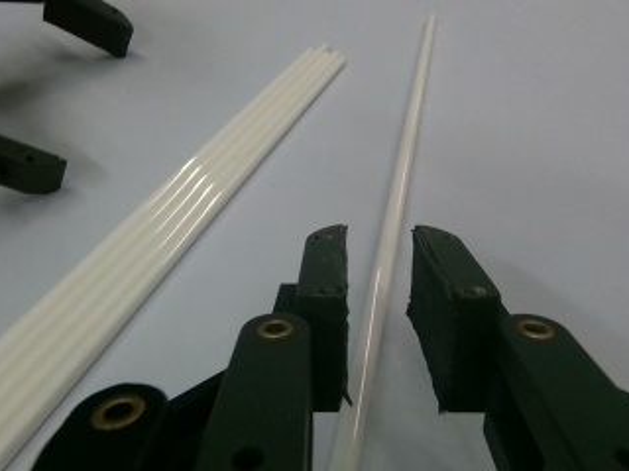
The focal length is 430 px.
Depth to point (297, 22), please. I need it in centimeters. 22.5cm
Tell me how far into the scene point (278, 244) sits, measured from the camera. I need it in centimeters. 15.2cm
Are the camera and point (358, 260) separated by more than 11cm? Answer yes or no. yes
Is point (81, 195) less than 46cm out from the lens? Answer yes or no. yes
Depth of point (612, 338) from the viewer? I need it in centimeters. 11.2cm
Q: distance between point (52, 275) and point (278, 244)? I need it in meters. 0.087m
